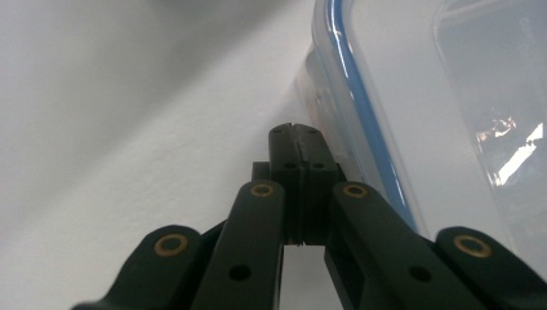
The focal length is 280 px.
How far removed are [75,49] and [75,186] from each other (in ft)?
0.201

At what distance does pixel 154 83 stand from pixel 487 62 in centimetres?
16.8

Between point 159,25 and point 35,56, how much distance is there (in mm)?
55

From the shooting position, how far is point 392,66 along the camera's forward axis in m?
0.140

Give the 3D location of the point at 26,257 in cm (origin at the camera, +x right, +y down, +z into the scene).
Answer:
(-10.6, 4.4, 11.9)

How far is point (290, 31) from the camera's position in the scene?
13.5 centimetres

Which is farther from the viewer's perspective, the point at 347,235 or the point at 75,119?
the point at 75,119

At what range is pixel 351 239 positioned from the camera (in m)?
0.065

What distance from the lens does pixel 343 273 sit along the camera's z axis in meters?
0.073

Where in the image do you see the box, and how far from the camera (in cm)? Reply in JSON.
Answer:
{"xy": [413, 116], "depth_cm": 13.9}

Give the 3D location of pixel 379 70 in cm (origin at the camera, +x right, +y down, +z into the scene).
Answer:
(5.3, -4.2, 13.9)

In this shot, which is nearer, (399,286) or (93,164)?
(399,286)

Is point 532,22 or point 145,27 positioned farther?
point 532,22

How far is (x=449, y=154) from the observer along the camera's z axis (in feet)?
0.461

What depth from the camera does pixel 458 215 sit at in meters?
0.139

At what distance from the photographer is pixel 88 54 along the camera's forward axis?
0.411 feet

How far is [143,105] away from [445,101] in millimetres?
147

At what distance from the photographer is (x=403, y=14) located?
142 millimetres
